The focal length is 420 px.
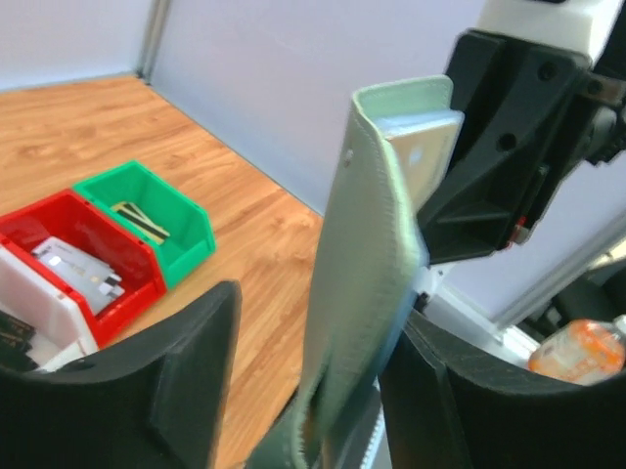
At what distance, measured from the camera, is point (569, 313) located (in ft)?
7.075

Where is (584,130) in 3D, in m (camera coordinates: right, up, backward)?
(0.126, 0.049, -0.199)

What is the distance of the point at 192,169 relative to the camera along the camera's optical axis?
816mm

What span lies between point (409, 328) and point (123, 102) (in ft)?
3.034

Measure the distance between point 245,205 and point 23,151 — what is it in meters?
0.374

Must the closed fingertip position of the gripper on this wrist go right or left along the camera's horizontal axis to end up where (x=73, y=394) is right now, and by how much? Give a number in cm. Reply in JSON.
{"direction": "left", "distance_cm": 2.3}

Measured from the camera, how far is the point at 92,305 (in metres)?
0.498

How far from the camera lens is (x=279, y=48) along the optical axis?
880 millimetres

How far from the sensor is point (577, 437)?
0.043 metres

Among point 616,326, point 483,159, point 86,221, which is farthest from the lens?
point 616,326

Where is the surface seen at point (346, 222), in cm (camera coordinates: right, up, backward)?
(1.0, 0.4, -12.5)

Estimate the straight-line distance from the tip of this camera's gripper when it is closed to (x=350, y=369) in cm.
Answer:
5.5

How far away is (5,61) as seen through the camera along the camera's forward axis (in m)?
0.708

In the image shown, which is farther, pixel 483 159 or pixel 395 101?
pixel 483 159

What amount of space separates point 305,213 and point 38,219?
505mm

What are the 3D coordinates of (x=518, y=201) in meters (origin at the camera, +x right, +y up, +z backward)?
(0.102, 0.016, -0.211)

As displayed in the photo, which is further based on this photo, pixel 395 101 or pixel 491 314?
pixel 491 314

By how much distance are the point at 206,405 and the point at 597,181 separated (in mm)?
830

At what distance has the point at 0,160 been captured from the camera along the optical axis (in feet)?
2.001

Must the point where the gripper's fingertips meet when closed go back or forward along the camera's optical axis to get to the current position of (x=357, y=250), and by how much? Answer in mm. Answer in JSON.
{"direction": "back", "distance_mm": 39}

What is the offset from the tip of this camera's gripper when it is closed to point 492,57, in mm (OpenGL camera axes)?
(88, 102, -48)

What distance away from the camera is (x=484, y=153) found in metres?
0.190

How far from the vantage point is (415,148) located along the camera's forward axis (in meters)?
0.161

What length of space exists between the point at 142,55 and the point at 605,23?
1.021m

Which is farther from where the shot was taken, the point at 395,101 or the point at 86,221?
the point at 86,221

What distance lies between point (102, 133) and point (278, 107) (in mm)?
367

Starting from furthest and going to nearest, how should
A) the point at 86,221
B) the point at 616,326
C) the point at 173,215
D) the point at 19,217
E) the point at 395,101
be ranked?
the point at 616,326 > the point at 173,215 > the point at 86,221 > the point at 19,217 > the point at 395,101
